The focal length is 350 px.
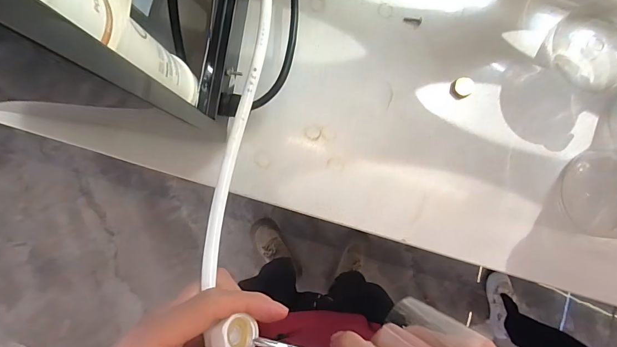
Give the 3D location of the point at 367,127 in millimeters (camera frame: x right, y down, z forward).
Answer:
(73, -56, 416)

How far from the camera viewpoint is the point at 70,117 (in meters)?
0.424

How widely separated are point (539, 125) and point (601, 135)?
0.080m

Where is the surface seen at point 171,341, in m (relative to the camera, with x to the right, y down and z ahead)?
(-0.076, 0.094, 0.209)

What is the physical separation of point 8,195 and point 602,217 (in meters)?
1.820

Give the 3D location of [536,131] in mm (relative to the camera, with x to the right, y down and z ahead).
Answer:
(284, -53, 402)

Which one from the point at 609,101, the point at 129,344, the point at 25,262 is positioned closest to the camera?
the point at 129,344

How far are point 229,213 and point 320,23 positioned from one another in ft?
3.595

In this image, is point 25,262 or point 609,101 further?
point 25,262

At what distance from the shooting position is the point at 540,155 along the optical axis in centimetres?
39.7

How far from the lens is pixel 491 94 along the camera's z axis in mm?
402

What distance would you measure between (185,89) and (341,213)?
213 millimetres

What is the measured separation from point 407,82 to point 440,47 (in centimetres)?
5.9

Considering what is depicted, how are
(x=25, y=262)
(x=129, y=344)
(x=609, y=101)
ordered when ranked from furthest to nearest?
1. (x=25, y=262)
2. (x=609, y=101)
3. (x=129, y=344)

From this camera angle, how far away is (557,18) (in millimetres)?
400

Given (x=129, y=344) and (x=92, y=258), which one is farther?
(x=92, y=258)

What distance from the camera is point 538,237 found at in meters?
0.397

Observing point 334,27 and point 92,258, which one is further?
point 92,258

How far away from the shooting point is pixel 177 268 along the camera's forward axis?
1398mm

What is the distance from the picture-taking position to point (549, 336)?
1.070m

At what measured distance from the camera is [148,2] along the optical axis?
1.028ft

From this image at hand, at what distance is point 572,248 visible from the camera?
395 mm

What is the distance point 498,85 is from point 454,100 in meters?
0.059
